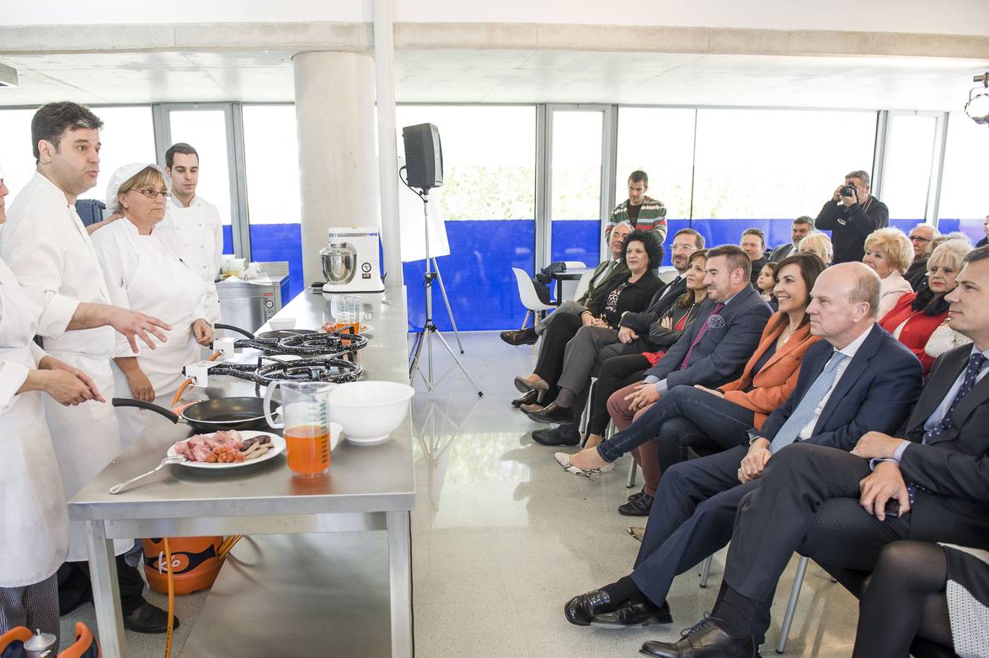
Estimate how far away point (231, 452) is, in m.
1.506
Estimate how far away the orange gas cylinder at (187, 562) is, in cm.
250.8
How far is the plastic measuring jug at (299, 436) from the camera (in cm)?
141.9
